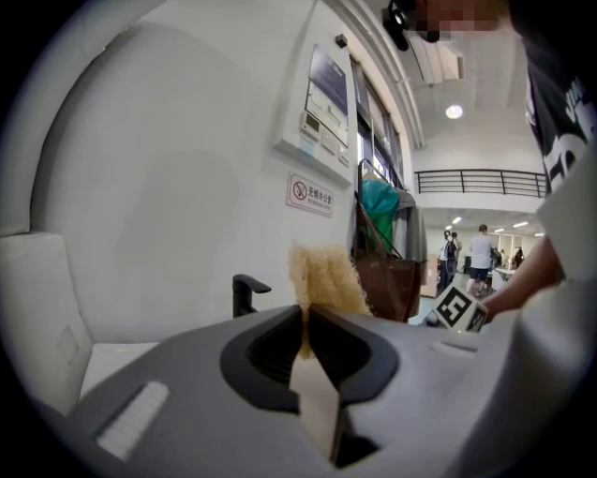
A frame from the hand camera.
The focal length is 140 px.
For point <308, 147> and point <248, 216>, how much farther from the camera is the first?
6.6cm
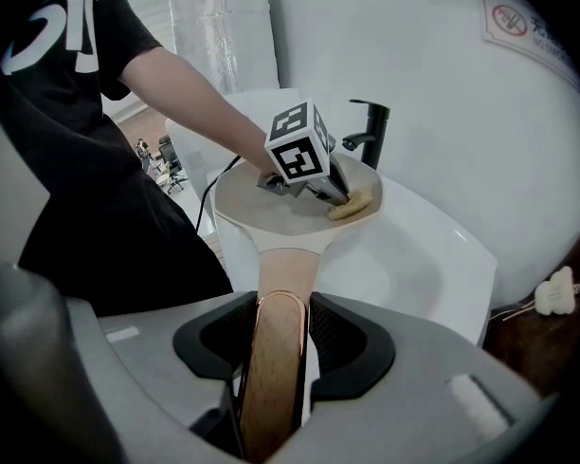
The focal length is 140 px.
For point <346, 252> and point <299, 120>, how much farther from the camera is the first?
9.8cm
